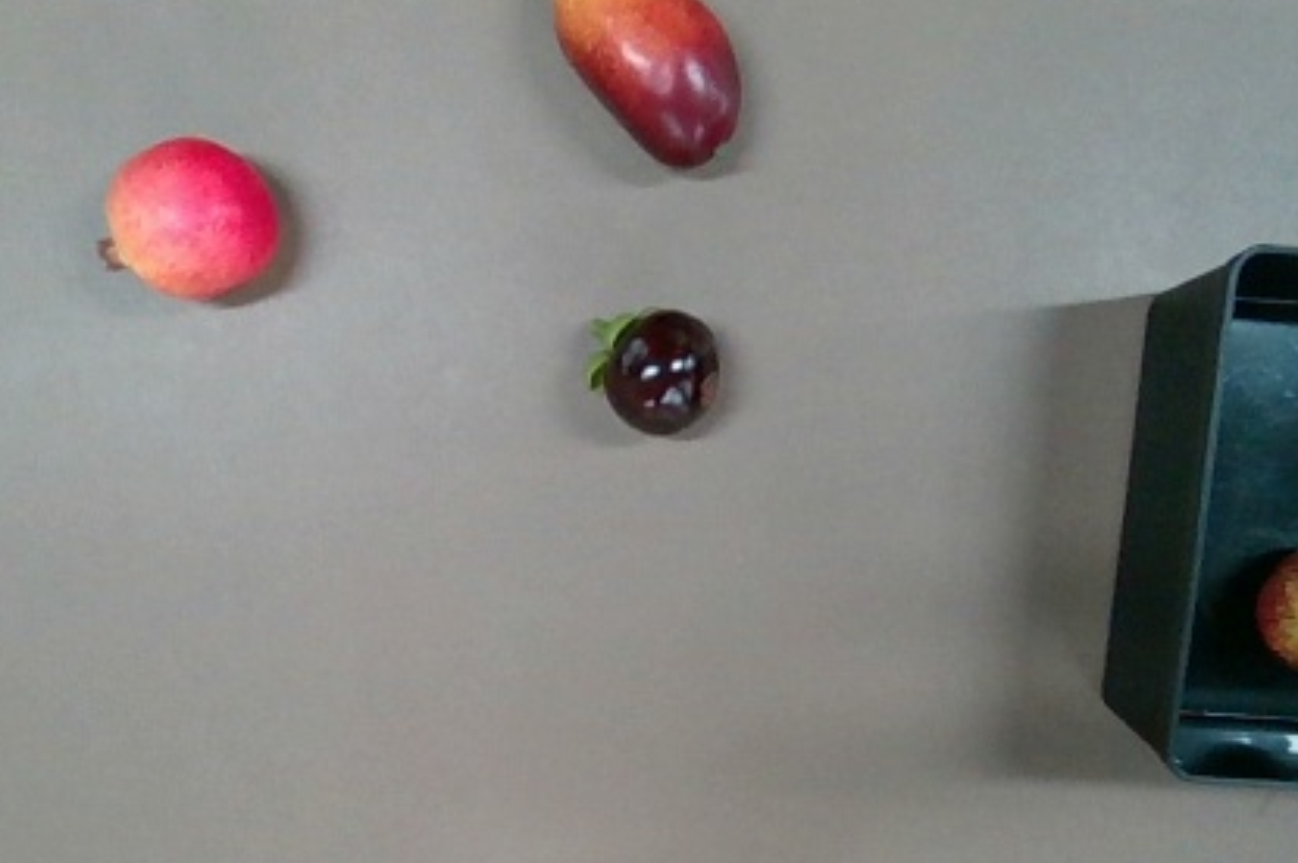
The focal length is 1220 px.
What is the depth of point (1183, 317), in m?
0.572
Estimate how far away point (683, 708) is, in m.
0.661
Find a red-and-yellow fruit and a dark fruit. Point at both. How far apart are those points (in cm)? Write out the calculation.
Red-and-yellow fruit: pixel (645, 45), depth ≈ 56.0 cm
Dark fruit: pixel (658, 358), depth ≈ 58.4 cm
Difference across the image ≈ 14.1 cm
Depth difference = 58.4 - 56.0 = 2.4 cm
Straight-line distance = √(difference across the image² + depth difference²) = √(14.1² + 2.4²) = 14.3 cm
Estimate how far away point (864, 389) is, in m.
0.635
